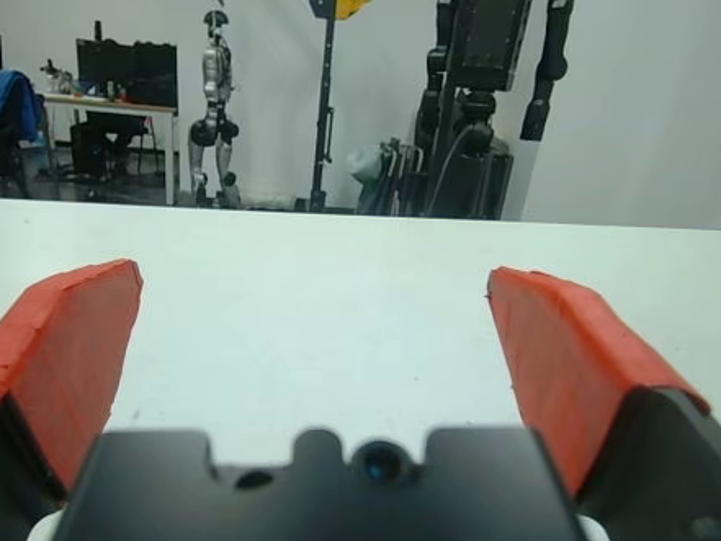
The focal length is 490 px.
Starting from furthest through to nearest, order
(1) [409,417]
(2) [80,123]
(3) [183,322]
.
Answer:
(2) [80,123], (3) [183,322], (1) [409,417]

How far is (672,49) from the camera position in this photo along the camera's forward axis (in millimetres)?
2543

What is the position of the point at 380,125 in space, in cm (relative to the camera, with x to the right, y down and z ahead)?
(10.9, -84.8, 302.0)

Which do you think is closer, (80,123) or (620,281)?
(620,281)

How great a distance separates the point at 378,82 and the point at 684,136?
159.1cm

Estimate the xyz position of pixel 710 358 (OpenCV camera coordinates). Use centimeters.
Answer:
(27.2, 7.0, 40.0)

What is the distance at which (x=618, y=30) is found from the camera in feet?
8.214

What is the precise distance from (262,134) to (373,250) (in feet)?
8.197

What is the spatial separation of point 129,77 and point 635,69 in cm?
275.0

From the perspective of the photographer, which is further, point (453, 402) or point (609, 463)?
point (453, 402)

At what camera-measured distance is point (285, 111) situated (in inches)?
113.35

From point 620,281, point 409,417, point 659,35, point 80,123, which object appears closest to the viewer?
point 409,417

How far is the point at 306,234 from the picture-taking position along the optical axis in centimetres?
63.4

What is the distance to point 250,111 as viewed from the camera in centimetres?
286.2

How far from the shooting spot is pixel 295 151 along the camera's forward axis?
2947mm

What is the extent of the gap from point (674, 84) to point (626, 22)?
0.387 metres

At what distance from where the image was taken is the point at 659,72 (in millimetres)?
2566

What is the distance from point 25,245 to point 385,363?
37.6cm

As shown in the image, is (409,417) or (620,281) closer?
(409,417)

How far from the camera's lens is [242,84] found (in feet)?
9.233

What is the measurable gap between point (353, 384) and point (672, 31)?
2903 millimetres

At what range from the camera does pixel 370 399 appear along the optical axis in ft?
0.909

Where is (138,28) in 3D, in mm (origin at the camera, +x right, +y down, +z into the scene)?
(-1553, -1681, 3497)
